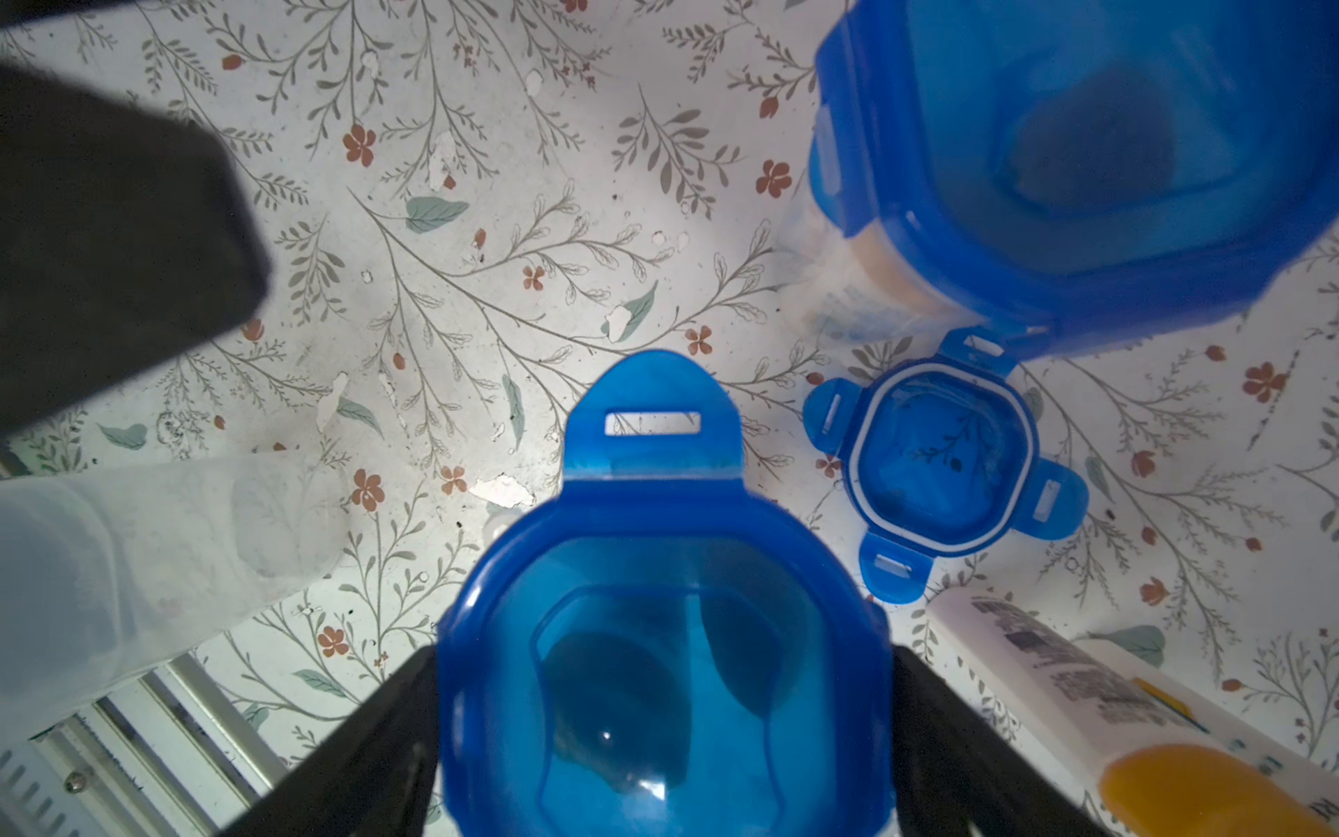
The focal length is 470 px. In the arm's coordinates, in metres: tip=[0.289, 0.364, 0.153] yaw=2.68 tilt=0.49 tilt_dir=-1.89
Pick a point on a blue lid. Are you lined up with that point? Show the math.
Blue lid: at (690, 730)
Spot straight below the gripper: (667, 676)
Offset right in the image ~ 0.004 m
Offset up in the image ~ -0.004 m
Image right, in the arm's axes = (cos(yaw), sin(yaw)) = (cos(2.68), sin(2.68)) = (-0.895, 0.445)
Image up, in the arm's axes = (-sin(yaw), cos(yaw)) = (-0.445, -0.895)
Move = offset right * image right + offset up * image up = 0.004 * (-0.895, 0.445) + (-0.004) * (-0.445, -0.895) = (-0.002, 0.005) m
New position = tip + move = (0.289, 0.364) + (-0.002, 0.005) = (0.287, 0.369) m
Distance to move = sqrt((-0.002)**2 + 0.005**2) = 0.005 m
Lined up (within 0.02 m)? 0.005 < 0.02, so yes
